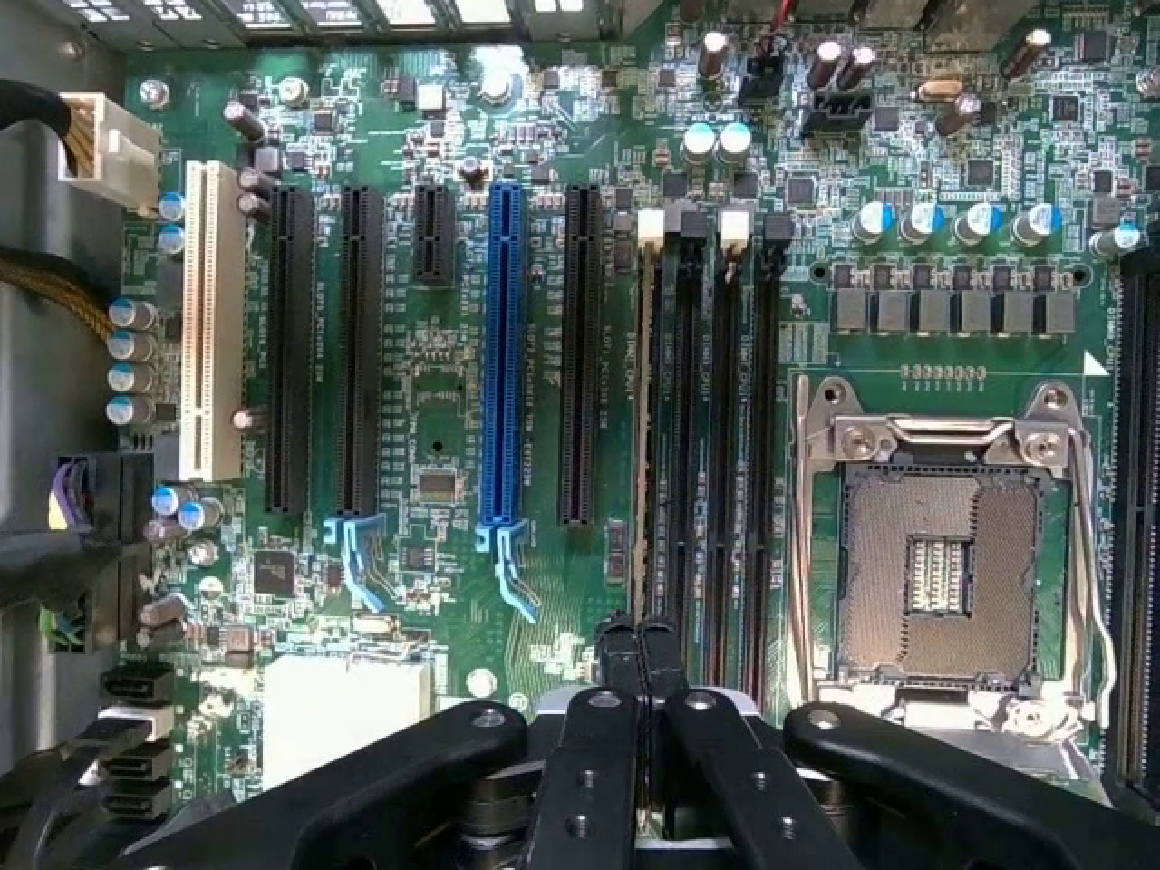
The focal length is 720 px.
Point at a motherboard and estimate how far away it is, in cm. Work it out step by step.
Pixel: (711, 318)
Opposite edges: (111, 402), (1117, 398)
Apparent span = sqrt((1117 - 111)**2 + (402 - 398)**2) = 1006 px
Real span ~ 27.1 cm
Depth = focal length * real span / apparent span = 720 * 27.1 / 1006 = 19.4 cm
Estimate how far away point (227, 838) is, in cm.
7.4
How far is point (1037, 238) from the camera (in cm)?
17.9
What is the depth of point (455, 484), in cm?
19.9
